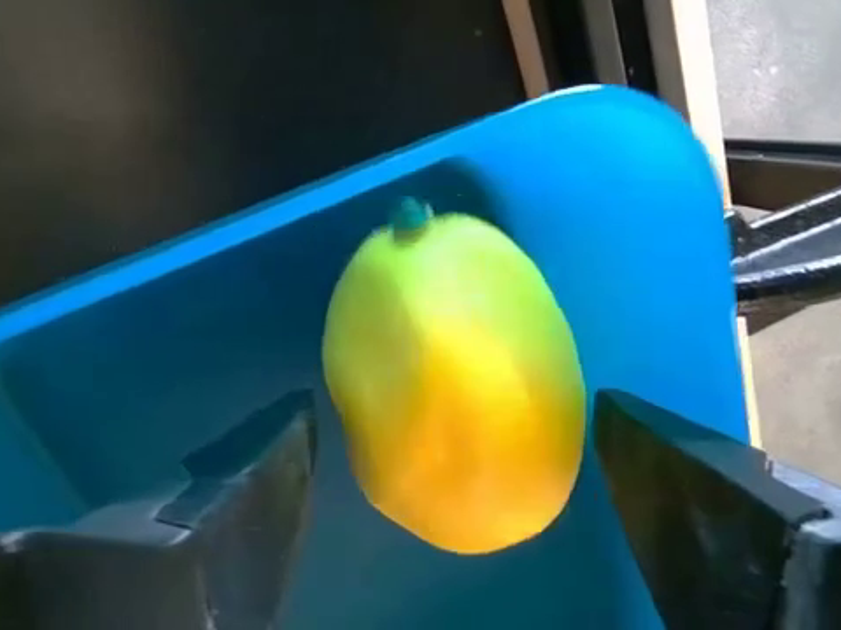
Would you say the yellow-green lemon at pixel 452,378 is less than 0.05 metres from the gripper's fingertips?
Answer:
yep
